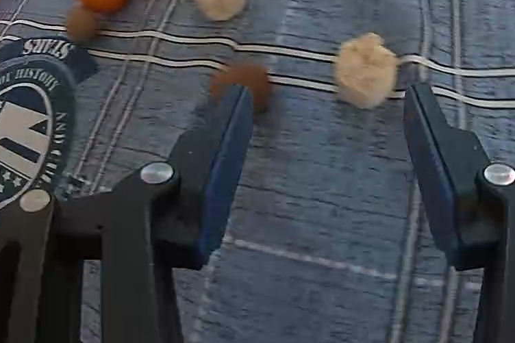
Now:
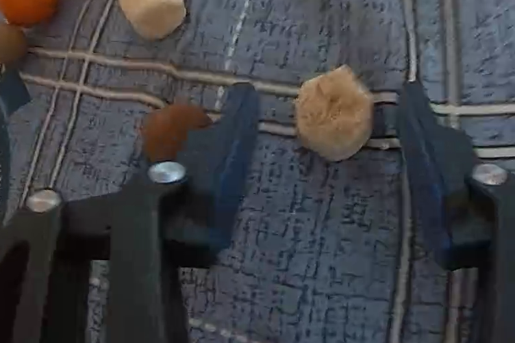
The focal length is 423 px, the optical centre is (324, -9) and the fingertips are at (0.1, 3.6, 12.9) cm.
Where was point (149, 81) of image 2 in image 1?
[214, 52]
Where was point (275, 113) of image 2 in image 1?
[317, 75]
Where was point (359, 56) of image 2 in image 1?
[385, 33]
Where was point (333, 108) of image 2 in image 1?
[366, 62]
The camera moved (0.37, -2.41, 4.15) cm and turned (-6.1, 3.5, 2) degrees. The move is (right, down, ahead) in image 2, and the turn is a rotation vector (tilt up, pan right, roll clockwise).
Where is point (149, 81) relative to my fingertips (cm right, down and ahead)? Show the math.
Same point in image 1: (214, 52)
Lens distortion: large, but it has little effect on this depth
With the camera's turn undone = (214, 52) rotated by (6.1, -3.5, -2) degrees = (189, 11)
Parallax in y = 11 − 81 = -70 px
Pixels from centre = 11 − (-9) = 20 px
Depth = (focal length × move down − pixels from centre × move ahead) / parallax = (423 × (-2.41) − 20 × 4.15) / (-70) = (-1019.43 − 83) / (-70) = -1102.43 / (-70) = 15.7 cm
Right of the camera ≈ -7.0 cm
Down from the camera ≈ 3.6 cm
Offset = (right, down, depth) − fingertips = (-7.0, 3.6, 15.7) − (0.1, 3.6, 12.9) = (-7.1, 0.0, 2.8) cm
Between the fingers? no
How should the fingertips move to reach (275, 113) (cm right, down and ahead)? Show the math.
Same point in image 1: (317, 75)
Lens distortion: small
With the camera's turn undone = (317, 75) rotated by (6.1, -3.5, -2) degrees = (294, 30)
Parallax in y = 30 − 113 = -83 px
Pixels from centre = 30 − (-9) = 39 px
Depth = (focal length × move down − pixels from centre × move ahead) / parallax = (423 × (-2.41) − 39 × 4.15) / (-83) = (-1019.43 − 161.85) / (-83) = -1181.28 / (-83) = 14.2 cm
Right of the camera ≈ -1.7 cm
Down from the camera ≈ 4.3 cm
Offset = (right, down, depth) − fingertips = (-1.7, 4.3, 14.2) − (0.1, 3.6, 12.9) = (-1.8, 0.7, 1.3) cm
Between the fingers? maybe
